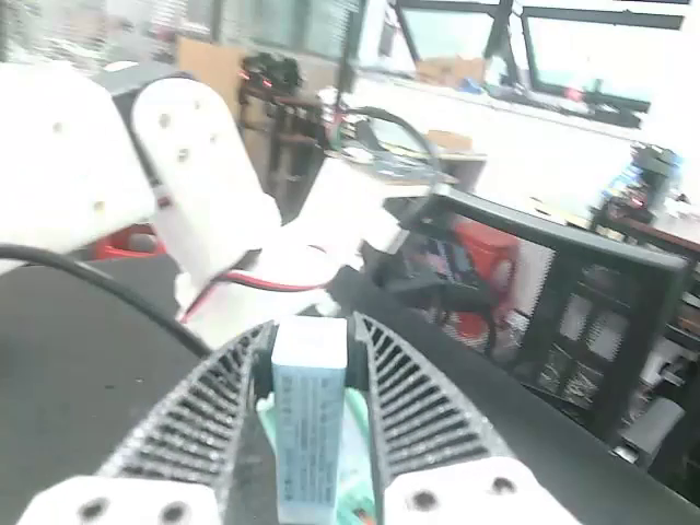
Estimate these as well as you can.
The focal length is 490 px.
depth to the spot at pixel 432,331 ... 59.5 cm
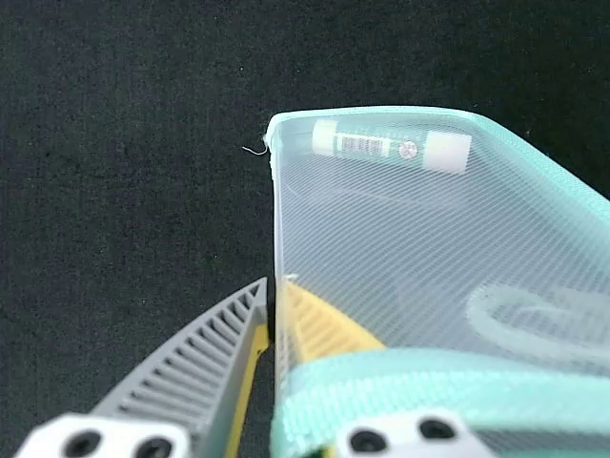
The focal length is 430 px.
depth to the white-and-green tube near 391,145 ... 24.6 cm
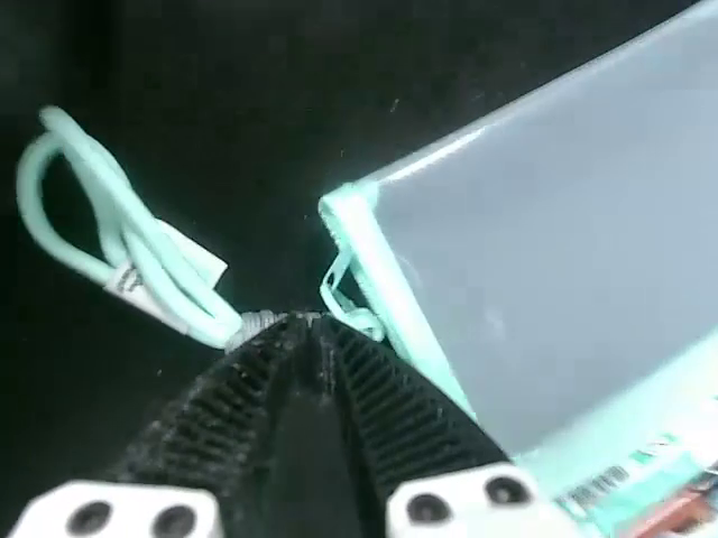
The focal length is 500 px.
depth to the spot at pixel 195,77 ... 17.5 cm
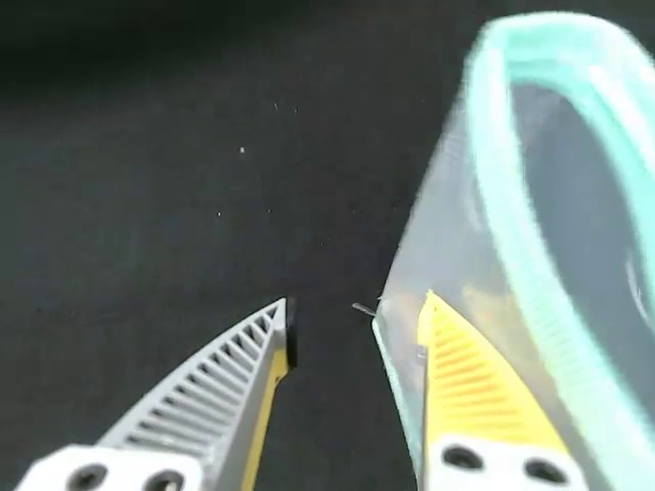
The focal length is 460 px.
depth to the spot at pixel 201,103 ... 41.9 cm
